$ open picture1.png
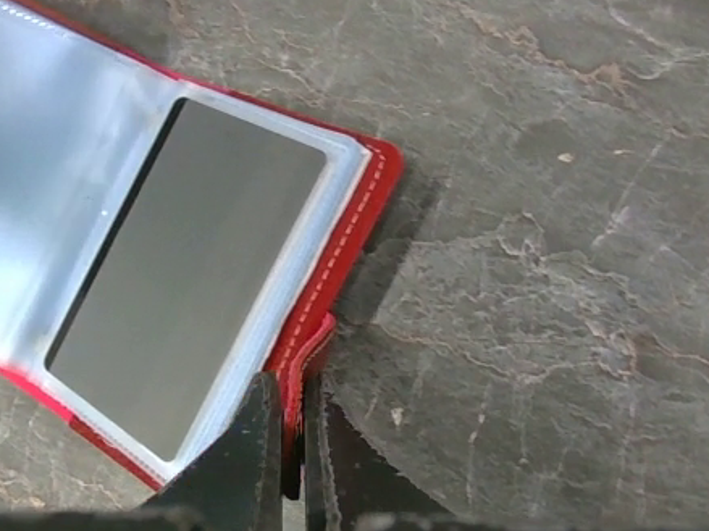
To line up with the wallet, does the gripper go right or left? left
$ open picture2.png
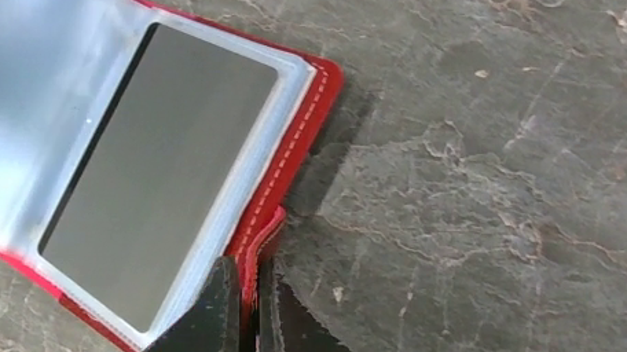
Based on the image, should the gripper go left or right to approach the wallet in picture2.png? left
